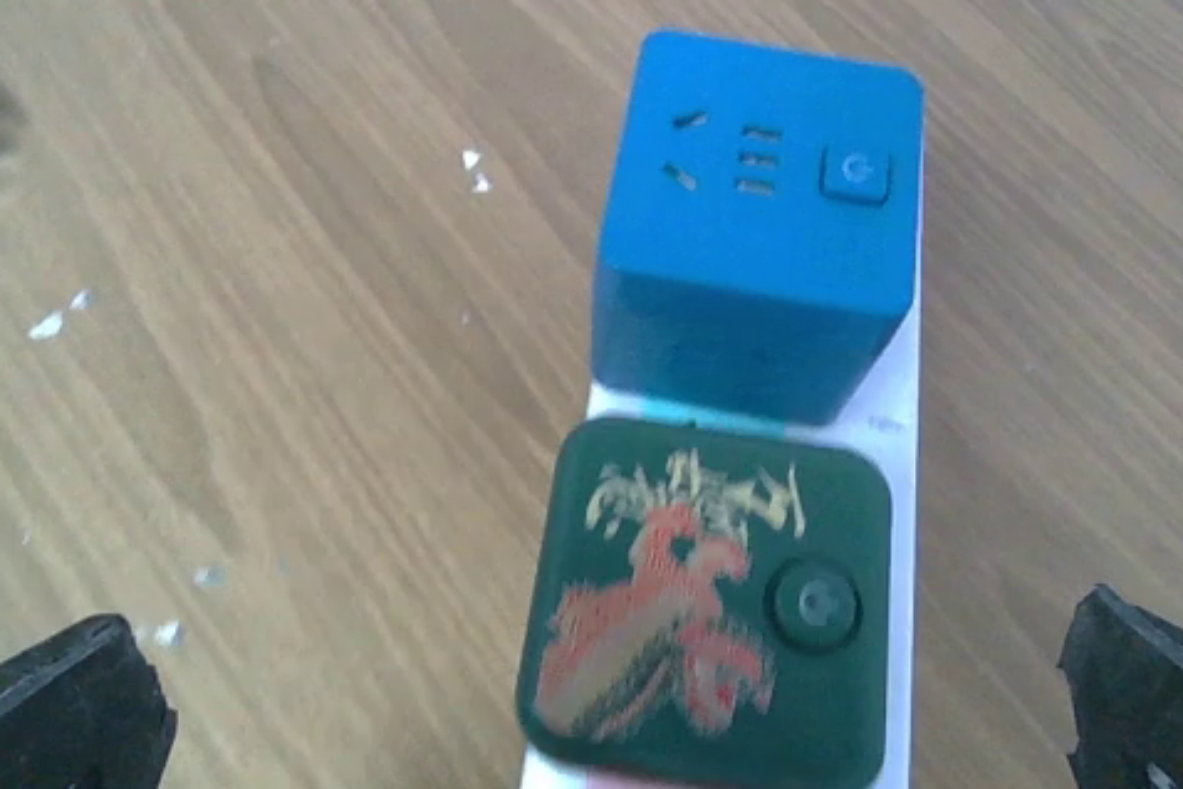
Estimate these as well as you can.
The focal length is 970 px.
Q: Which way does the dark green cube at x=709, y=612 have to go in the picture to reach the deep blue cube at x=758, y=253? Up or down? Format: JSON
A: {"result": "up"}
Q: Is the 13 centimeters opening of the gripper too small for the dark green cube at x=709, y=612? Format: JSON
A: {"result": false}
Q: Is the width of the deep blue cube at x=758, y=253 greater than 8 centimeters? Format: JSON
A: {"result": false}
